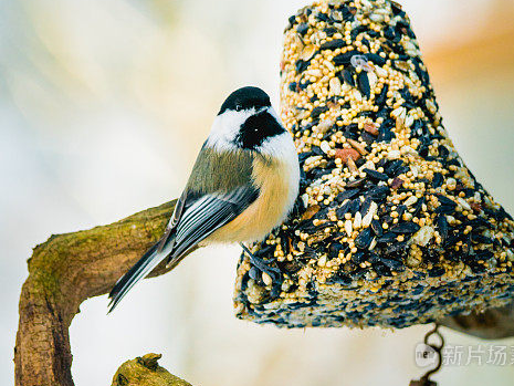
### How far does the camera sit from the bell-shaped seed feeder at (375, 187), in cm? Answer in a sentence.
The bell-shaped seed feeder at (375, 187) sits 60.1 centimetres from the camera.

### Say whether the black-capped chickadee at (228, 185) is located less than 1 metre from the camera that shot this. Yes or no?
Yes

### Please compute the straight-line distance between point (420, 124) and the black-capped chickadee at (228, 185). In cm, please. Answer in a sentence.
From point (420, 124) to the black-capped chickadee at (228, 185) it is 10.0 centimetres.

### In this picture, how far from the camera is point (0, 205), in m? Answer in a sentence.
The camera is separated from point (0, 205) by 0.877 metres.

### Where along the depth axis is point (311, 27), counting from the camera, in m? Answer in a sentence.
From the lens, point (311, 27) is about 0.644 metres away.

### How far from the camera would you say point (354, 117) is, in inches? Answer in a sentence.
In this image, the depth of point (354, 117) is roughly 24.6 inches.

